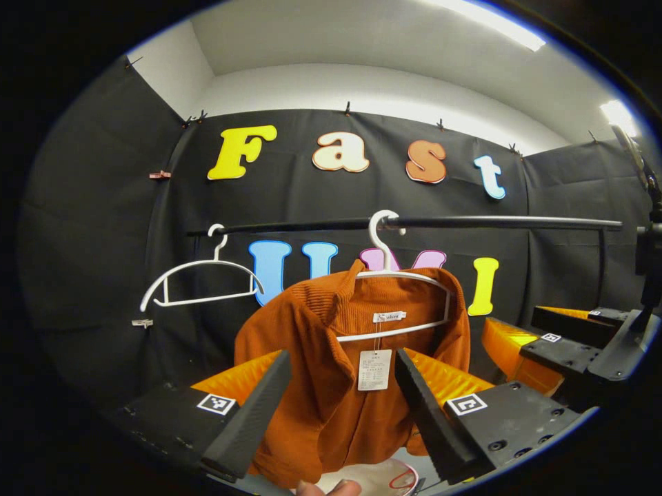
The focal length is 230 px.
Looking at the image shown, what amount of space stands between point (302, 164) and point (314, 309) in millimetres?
795

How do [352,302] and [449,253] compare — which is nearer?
[352,302]

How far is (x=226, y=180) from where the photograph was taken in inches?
33.22

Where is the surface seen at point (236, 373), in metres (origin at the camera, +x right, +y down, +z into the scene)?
(-0.057, 0.083, 0.102)

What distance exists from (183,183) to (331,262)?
0.815m

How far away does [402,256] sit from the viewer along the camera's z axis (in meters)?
0.819

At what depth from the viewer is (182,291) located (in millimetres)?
789

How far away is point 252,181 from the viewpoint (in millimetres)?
847

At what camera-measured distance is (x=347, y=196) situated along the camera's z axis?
2.812ft

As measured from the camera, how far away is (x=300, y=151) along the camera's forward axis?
2.847ft

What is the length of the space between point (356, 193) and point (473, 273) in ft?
2.105

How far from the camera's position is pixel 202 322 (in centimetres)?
79.7

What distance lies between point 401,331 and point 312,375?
0.161 m

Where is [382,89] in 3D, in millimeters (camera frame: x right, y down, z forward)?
(312, -1190, 1057)

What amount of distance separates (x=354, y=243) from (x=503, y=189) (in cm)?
85.3

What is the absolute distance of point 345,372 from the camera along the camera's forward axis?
213 mm

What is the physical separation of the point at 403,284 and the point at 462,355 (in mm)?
206

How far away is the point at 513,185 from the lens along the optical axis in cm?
83.5

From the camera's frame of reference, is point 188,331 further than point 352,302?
Yes

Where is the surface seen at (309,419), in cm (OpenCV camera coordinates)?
(-3.9, 30.6, 24.6)

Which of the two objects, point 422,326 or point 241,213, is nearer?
point 422,326
